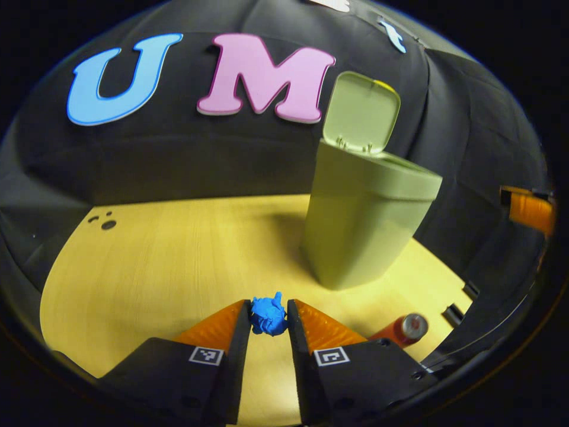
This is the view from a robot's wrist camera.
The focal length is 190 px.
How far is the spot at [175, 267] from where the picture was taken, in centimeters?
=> 33.0 centimeters, roughly.
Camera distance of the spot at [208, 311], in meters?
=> The camera is 0.261 meters from the spot at [208, 311].
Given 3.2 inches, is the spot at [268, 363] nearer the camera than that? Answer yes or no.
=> no
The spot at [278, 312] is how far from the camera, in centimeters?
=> Close to 11.8 centimeters.
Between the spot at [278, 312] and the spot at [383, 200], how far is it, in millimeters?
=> Looks like 213 millimeters.
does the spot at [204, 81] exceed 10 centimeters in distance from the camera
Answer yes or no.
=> yes
